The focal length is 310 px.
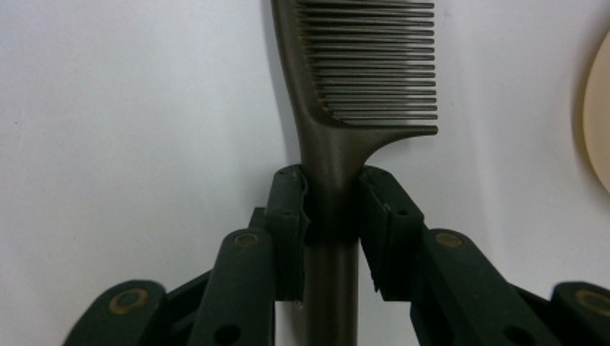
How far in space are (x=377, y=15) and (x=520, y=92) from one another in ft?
0.228

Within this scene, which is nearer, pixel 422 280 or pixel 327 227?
pixel 422 280

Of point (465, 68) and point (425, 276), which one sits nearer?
point (425, 276)

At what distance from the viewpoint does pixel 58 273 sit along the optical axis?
100 millimetres

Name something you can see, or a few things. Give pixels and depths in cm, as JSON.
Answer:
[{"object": "dark comb", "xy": [360, 71], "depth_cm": 8.5}]

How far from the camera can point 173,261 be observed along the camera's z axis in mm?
106

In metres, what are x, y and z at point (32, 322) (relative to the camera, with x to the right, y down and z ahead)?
(-0.089, 0.049, 0.102)

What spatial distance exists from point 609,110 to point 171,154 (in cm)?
14.6

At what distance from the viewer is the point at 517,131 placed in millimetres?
119

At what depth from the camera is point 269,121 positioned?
0.340 feet

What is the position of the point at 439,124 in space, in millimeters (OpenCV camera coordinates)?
(49, -17, 113)

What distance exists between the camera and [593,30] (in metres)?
0.117

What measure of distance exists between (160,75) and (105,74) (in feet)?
0.051

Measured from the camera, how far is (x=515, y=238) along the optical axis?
0.415ft

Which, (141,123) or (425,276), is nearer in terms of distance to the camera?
(425,276)

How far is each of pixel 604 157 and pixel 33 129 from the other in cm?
18.9

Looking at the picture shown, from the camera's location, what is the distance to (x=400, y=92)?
88 millimetres

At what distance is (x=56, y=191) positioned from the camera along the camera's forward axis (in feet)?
0.317
